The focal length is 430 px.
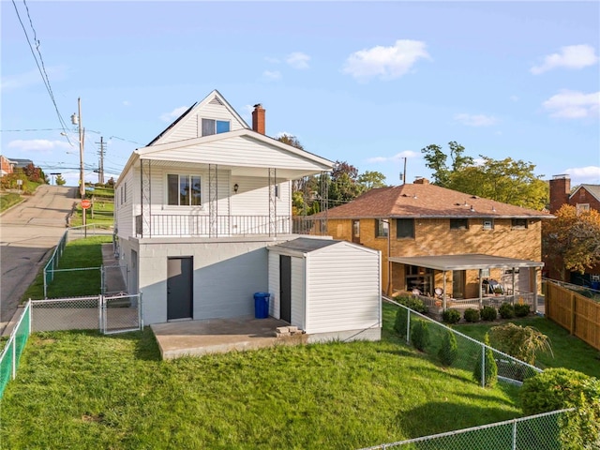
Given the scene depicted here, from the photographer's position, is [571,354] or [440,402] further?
[571,354]

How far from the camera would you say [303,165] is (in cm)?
1653

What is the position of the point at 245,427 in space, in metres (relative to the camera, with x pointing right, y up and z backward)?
(-1.00, -3.67, -7.82)

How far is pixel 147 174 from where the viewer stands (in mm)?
16016

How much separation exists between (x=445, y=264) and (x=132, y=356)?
15.3 meters

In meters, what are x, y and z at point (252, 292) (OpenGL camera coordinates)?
(-1.63, -2.34, -14.82)

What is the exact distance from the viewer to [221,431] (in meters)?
7.63

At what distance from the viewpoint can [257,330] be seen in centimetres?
1262

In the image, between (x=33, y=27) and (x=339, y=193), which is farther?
(x=339, y=193)

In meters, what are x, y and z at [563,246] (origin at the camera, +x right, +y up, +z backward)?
(18.34, -1.47, -29.89)

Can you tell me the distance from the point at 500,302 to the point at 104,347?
1851cm

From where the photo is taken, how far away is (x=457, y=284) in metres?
24.7

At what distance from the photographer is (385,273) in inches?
942

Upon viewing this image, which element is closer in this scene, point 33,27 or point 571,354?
point 33,27

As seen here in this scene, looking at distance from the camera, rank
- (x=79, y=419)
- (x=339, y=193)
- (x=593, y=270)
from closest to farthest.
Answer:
1. (x=79, y=419)
2. (x=593, y=270)
3. (x=339, y=193)

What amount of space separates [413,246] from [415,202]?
314 centimetres

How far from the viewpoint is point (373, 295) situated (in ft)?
43.8

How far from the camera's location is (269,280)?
49.0 feet

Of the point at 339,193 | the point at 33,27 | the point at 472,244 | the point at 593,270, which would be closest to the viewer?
the point at 33,27

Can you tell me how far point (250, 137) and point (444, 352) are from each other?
9.75 meters

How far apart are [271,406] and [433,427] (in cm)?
329

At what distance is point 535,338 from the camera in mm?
12859

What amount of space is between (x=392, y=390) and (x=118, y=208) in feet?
64.5
